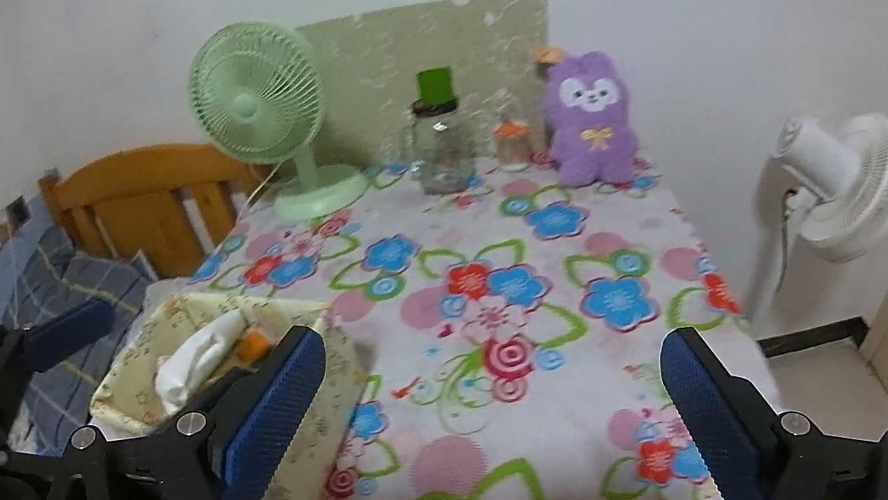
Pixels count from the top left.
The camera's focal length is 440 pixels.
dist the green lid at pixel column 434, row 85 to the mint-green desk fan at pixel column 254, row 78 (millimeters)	255
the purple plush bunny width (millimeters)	120
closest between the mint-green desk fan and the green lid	mint-green desk fan
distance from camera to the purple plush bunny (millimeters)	639
